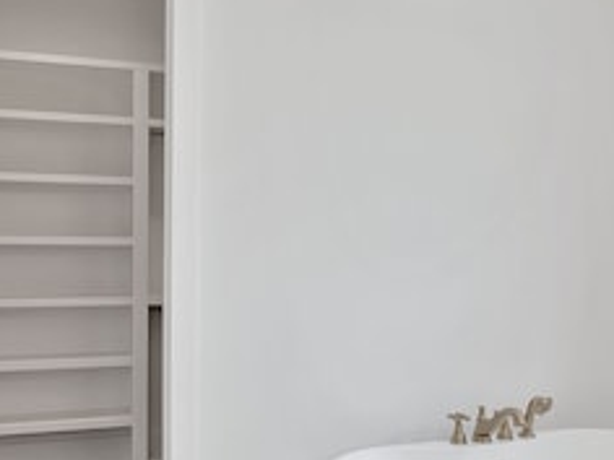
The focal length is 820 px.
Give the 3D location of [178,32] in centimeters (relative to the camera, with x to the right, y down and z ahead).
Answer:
(-41, -63, 265)

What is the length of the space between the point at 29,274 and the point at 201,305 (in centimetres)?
179

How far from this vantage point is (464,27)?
10.0 ft

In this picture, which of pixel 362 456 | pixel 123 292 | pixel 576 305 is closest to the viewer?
pixel 362 456

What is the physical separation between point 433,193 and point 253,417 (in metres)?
1.03

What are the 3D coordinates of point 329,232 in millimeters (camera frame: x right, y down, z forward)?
(76, 13, 2818)

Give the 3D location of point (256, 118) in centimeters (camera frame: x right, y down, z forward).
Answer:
(-17, -37, 274)

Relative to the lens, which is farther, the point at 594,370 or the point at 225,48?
the point at 594,370

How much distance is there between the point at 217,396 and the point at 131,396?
1680 millimetres

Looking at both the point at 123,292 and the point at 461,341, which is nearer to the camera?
the point at 461,341

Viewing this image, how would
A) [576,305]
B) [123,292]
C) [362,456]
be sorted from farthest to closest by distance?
1. [123,292]
2. [576,305]
3. [362,456]

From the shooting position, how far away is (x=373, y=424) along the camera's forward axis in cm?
283

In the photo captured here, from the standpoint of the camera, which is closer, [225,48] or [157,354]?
[225,48]

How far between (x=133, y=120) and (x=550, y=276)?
86.5 inches

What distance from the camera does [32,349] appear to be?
160 inches

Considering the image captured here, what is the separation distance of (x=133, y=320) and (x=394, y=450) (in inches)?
76.9

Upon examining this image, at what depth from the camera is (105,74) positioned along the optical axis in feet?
13.9

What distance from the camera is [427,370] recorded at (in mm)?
2929

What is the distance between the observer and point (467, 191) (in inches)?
119

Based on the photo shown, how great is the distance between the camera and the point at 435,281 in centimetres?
296

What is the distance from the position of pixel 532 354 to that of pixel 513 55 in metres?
1.14

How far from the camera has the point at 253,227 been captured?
272 cm

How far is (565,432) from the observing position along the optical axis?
2.89 m
